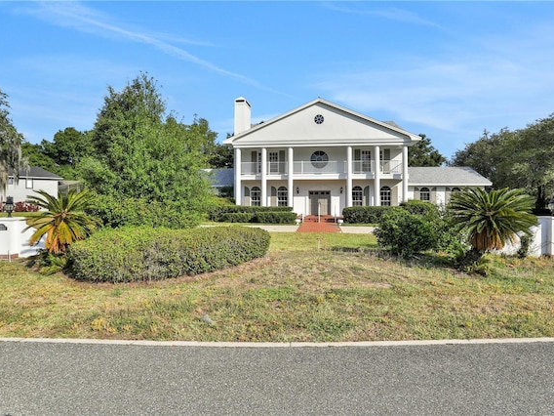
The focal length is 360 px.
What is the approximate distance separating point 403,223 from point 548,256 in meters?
4.53

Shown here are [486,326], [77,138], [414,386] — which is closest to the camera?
[414,386]

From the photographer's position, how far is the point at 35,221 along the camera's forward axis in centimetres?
824

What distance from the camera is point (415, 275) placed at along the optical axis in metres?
6.88

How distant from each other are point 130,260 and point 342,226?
1499 cm

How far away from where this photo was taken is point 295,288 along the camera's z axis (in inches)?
239

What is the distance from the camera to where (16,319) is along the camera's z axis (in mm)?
5135

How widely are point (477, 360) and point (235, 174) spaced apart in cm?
2392

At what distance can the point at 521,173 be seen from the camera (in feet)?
71.1

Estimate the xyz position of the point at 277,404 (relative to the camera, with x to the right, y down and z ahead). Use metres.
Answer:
(0.00, 1.59, 2.90)

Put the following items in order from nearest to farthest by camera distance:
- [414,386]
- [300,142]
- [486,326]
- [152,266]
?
[414,386] < [486,326] < [152,266] < [300,142]

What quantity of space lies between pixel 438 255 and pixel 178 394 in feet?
24.0

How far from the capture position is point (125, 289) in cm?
651

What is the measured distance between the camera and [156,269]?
22.6 feet

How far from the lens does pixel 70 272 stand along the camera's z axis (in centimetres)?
775

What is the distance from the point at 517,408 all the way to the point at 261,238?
5949 millimetres

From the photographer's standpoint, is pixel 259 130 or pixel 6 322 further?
pixel 259 130

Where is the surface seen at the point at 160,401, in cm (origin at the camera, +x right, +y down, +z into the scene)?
(-96, 160, 298)

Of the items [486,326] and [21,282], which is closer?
[486,326]

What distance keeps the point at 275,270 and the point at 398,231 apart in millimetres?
3218

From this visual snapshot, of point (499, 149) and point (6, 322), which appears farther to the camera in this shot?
point (499, 149)

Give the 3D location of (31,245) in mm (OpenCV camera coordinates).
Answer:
(-6130, 937, 9009)

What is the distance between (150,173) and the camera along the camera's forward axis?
8.81 m
